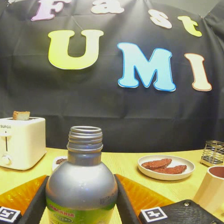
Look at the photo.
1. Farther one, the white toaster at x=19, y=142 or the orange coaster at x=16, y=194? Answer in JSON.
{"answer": "white toaster"}
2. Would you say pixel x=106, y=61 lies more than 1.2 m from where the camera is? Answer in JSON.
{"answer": false}
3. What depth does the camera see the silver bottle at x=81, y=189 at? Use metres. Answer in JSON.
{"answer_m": 0.091}
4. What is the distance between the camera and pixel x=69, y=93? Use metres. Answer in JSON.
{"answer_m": 0.662}
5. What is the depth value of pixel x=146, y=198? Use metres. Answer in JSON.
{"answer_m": 0.098}
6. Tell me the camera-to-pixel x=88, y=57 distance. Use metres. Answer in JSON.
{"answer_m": 0.684}
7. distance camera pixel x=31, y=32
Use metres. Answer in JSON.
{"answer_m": 0.654}
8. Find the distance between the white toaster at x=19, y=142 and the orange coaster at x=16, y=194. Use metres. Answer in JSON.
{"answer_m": 0.283}
